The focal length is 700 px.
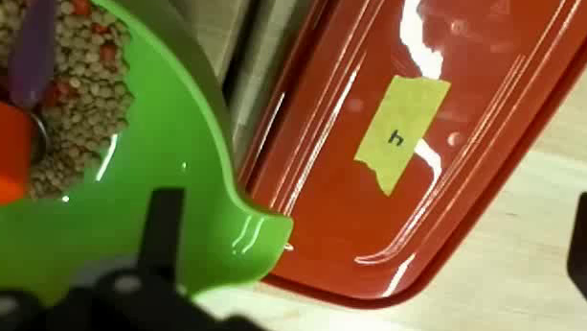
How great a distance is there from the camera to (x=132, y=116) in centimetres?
32.0

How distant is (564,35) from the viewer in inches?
11.71

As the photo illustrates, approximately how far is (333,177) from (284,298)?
0.303 feet

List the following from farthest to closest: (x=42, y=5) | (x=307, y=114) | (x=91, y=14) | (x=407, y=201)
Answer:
(x=407, y=201) > (x=307, y=114) > (x=91, y=14) > (x=42, y=5)

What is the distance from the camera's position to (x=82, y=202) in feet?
1.096

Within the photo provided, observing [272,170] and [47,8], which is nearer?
[47,8]

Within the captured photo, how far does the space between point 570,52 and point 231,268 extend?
0.168 m

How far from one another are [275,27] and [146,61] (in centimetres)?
5.8

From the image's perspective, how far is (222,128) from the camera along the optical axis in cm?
22.9

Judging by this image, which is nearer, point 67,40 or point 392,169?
point 67,40

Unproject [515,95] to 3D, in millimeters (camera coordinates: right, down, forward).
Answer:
(97, -31, 315)

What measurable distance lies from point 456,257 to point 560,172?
2.79 inches

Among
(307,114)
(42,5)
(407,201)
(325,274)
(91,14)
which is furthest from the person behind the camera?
(325,274)

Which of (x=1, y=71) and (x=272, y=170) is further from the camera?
(x=272, y=170)

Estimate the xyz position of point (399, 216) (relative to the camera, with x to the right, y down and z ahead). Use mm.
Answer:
(53, 25, 356)

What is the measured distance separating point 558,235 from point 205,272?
0.198m

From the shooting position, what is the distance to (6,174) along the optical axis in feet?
0.915

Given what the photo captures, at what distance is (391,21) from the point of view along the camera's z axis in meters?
0.292

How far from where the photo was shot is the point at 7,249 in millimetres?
316

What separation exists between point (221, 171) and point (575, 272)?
0.422 feet

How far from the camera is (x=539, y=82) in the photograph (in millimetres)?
311

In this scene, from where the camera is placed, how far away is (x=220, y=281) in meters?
0.270

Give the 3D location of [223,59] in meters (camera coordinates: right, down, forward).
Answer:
(-0.031, -0.047, 0.310)
